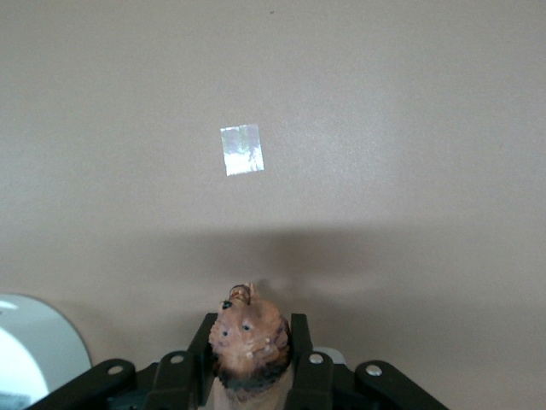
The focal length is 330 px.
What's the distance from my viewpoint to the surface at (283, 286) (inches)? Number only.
8.3
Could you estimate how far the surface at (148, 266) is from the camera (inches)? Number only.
8.5
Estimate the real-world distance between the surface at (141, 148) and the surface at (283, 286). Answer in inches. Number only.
5.0
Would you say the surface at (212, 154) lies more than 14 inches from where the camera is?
No
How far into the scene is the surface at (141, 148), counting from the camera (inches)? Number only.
8.4
